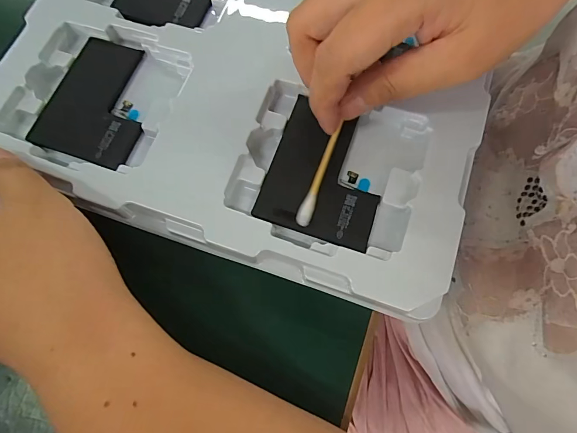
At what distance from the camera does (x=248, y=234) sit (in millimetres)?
175

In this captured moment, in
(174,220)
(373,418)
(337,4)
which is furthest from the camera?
(373,418)

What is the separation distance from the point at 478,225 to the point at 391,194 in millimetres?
79

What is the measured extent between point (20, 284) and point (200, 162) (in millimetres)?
94

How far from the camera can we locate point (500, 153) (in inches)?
9.57

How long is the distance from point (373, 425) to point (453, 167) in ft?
0.860

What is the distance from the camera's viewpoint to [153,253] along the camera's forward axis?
0.630 feet

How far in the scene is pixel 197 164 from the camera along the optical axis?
0.189 m

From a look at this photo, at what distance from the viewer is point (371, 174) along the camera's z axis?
0.195 meters

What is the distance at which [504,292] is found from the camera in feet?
0.652

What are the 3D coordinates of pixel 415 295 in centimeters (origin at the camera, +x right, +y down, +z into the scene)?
(5.8, 3.6, 16.3)

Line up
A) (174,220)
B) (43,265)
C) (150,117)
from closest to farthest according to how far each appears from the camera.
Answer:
(43,265)
(174,220)
(150,117)

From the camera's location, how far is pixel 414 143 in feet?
0.658

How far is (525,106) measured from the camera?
0.774 ft

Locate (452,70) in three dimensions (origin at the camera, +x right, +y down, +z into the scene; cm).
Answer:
(7.1, -6.4, 15.6)

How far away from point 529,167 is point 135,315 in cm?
23.0

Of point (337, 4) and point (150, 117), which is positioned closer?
point (337, 4)

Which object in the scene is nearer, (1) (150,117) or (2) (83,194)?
(2) (83,194)

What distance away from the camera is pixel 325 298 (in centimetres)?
18.0

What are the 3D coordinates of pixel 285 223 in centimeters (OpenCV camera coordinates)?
(-0.1, 0.4, 18.4)

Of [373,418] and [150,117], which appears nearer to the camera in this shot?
[150,117]

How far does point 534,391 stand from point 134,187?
21.3 cm

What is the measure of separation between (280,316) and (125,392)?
82 millimetres
